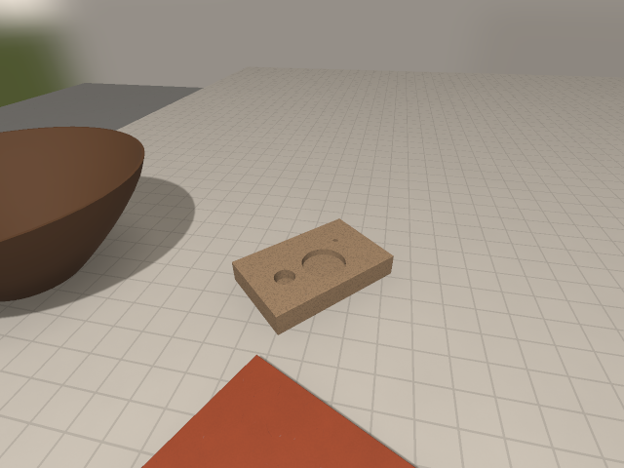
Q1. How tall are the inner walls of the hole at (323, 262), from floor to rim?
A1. 0.006 m

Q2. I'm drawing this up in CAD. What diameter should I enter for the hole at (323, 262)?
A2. 0.034 m

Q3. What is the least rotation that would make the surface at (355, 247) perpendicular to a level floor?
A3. 90°

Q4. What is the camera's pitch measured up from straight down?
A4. 55°

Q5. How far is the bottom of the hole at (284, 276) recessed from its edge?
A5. 0.009 m

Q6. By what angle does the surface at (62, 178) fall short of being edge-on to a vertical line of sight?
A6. 41°

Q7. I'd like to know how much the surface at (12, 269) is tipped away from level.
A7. 54°

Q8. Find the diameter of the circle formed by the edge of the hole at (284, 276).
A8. 0.016 m

